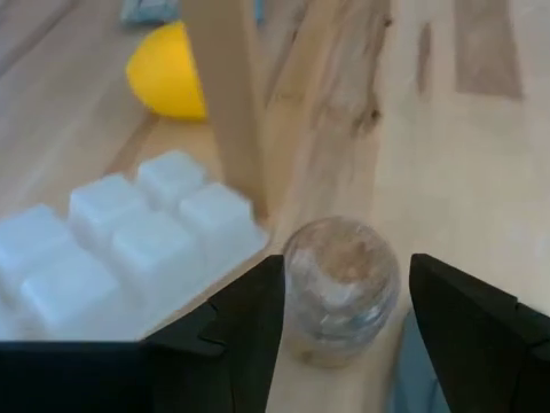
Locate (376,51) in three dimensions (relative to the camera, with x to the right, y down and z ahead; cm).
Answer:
(7.2, -11.0, 25.9)

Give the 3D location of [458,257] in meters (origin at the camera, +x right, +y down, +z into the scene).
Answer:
(0.083, 0.023, 0.161)

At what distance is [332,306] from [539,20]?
0.308 metres

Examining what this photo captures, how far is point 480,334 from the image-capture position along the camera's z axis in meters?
0.065

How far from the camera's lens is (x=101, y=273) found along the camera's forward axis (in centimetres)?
12.5

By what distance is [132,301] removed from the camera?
0.132 meters

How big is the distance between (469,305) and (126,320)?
11.2cm

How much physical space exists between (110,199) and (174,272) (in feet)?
0.128

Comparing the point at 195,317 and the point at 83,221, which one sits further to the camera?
the point at 83,221

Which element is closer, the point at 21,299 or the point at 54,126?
the point at 21,299

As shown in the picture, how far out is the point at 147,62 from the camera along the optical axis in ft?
0.642

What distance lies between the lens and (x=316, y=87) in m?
0.234

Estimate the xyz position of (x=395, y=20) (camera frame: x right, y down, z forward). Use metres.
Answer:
(0.095, -0.146, 0.284)

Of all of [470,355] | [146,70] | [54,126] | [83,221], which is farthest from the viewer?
[54,126]

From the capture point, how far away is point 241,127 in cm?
13.9

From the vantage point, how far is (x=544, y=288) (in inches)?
5.92

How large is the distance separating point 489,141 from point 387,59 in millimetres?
94

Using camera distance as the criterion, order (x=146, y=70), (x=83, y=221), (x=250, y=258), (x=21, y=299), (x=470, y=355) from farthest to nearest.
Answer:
(x=146, y=70) > (x=250, y=258) > (x=83, y=221) > (x=21, y=299) > (x=470, y=355)

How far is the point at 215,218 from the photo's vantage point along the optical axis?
0.153 metres

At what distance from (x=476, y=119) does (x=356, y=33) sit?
113 millimetres

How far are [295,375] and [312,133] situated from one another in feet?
0.420

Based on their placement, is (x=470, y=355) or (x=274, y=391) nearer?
(x=470, y=355)

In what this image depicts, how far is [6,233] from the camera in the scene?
0.132 metres
